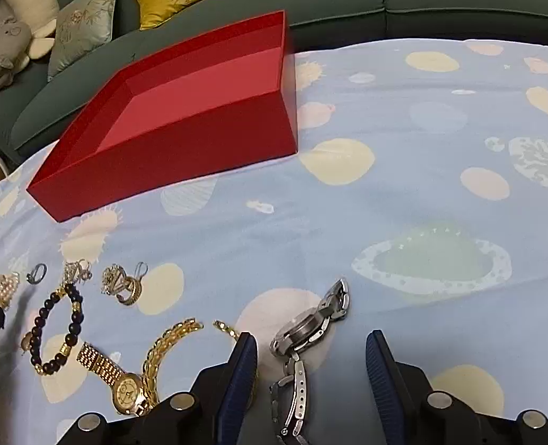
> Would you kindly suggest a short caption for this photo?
Jewellery and a red box on a patterned cloth
> Which is the far one, pixel (506, 110) or pixel (65, 144)?
Pixel (65, 144)
> Would you say the point seen at (298, 334) sits under 6 centimeters away from the camera? Write 1 for yes and 0 for no.
0
> How far away from the viewer does pixel (262, 407) sit?
Around 12 centimeters
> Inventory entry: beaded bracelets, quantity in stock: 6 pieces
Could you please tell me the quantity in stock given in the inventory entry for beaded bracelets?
The inventory entry lists 6 pieces in stock.
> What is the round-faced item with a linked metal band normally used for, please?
It is normally worn on the wrist to tell the time.
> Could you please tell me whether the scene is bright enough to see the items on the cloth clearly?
Yes, it is brightly lit.
